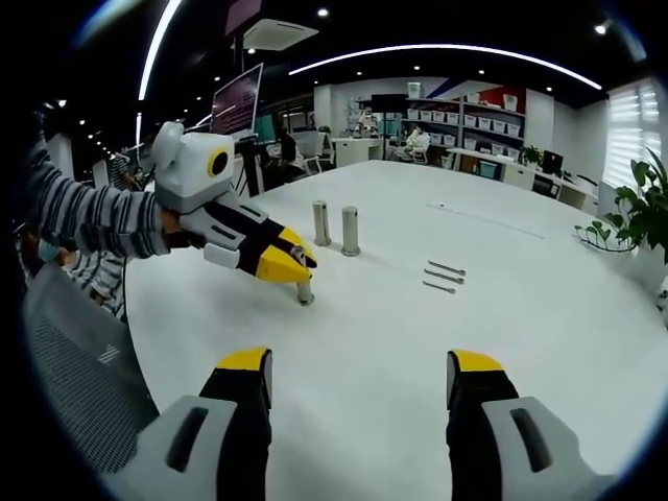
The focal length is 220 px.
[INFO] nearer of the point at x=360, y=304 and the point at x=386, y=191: the point at x=360, y=304
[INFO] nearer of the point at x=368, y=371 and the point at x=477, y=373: the point at x=477, y=373
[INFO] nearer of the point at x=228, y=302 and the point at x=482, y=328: the point at x=482, y=328
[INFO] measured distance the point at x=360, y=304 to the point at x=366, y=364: 71 millimetres
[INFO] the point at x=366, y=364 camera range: 161 millimetres
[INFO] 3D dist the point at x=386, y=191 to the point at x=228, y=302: 477 millimetres
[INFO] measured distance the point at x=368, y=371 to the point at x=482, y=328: 120 millimetres
